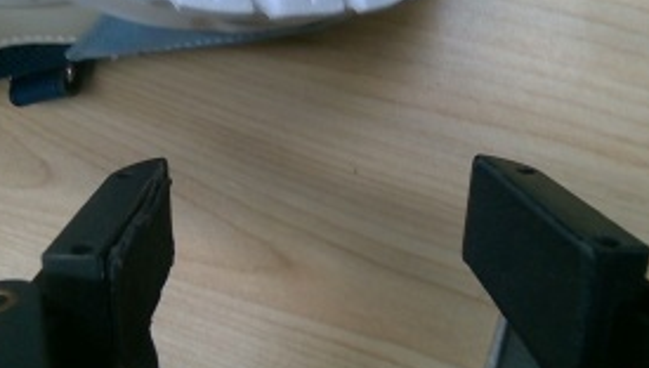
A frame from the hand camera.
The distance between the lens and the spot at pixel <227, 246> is 14.9 cm.
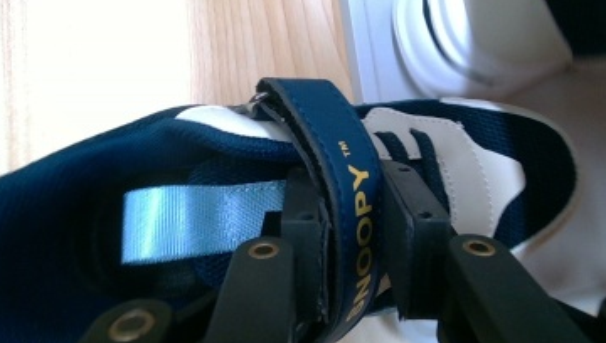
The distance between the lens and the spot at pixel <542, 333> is 4.8 cm.
